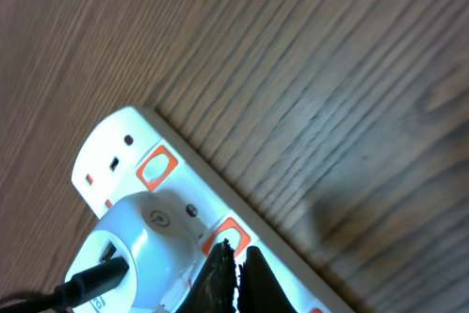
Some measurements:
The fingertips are 0.06 metres off the work surface.
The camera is 0.15 metres above the work surface.
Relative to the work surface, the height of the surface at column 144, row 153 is 0.02 metres.
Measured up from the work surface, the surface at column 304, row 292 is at 0.02 metres.
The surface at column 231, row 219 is 0.02 metres above the work surface.
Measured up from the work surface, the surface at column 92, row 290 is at 0.07 metres.
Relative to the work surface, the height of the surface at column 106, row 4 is 0.00 metres.
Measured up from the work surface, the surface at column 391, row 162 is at 0.00 metres.
